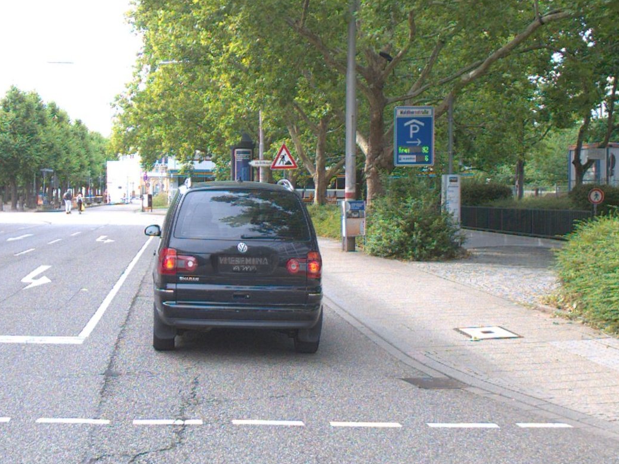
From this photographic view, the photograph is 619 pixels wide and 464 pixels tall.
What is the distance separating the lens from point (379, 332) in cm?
1202

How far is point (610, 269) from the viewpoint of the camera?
11.4 metres

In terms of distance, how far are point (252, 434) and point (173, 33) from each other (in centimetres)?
3509

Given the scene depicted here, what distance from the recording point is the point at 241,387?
8454 millimetres

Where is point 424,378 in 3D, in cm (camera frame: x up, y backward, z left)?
(-130, -919, -106)

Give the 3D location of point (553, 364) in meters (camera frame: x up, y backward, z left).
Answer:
(-1.23, -9.77, -2.37)

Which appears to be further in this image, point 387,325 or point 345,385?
point 387,325

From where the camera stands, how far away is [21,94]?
76.6m

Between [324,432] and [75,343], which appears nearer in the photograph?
[324,432]

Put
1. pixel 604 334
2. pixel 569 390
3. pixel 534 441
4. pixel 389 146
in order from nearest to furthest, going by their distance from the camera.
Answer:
pixel 534 441 → pixel 569 390 → pixel 604 334 → pixel 389 146

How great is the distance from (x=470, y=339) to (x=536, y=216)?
2184cm

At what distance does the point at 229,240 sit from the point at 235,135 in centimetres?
4464

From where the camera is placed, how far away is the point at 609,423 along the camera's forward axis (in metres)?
7.41

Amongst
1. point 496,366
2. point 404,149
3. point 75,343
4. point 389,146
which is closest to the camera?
point 496,366

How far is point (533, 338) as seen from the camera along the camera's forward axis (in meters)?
11.2

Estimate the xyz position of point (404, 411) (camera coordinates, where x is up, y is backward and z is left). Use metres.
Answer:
(-1.33, -7.66, -0.73)

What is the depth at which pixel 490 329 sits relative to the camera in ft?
39.3

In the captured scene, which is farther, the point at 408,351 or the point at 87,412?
the point at 408,351

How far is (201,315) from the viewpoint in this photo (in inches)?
355

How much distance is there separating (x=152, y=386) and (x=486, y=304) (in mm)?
7393

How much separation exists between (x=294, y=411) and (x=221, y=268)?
1873 millimetres

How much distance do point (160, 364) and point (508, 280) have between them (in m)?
9.79

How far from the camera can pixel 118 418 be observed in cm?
708
